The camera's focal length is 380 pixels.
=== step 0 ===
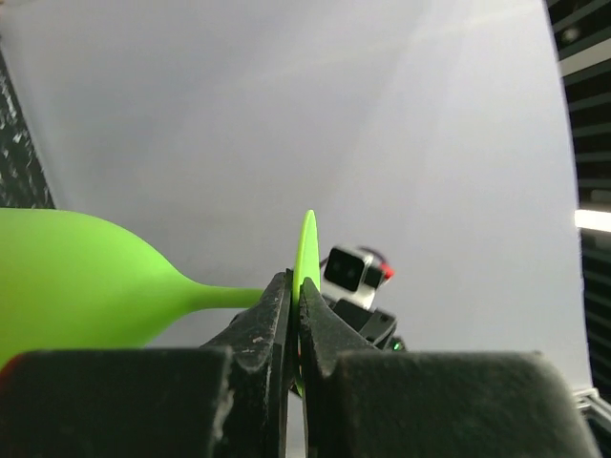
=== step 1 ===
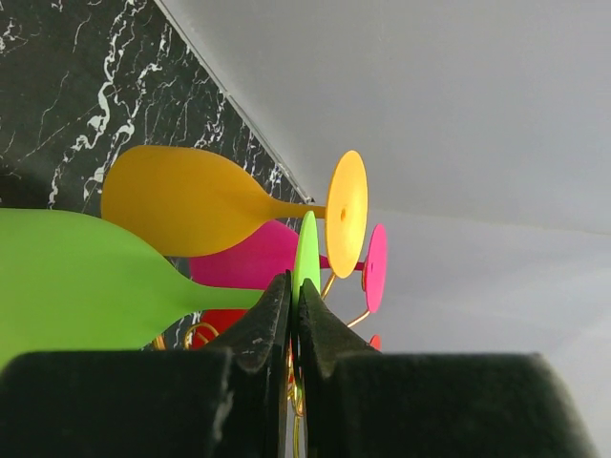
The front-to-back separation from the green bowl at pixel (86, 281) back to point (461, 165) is 62.9 centimetres.
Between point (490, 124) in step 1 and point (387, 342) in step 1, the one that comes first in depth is point (490, 124) in step 1.
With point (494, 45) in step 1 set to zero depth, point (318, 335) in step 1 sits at -41.4 centimetres.
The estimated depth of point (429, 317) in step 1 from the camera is 93.8 centimetres.
